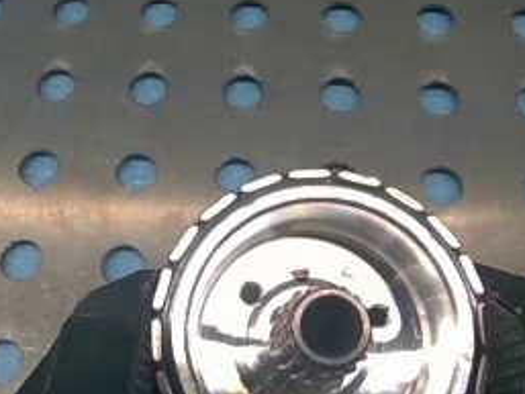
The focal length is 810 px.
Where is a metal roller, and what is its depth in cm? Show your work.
Position in the image: (317, 333)
Endpoints: (156, 339), (481, 339)
Size in the image = 481 - 156 = 325 px
Real size ≈ 3.5 cm
Distance = focal length × real size / size in the image = 810 × 3.5 / 325 = 8.7 cm
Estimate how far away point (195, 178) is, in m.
0.13
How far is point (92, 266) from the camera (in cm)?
12.3
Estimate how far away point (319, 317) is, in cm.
8.5
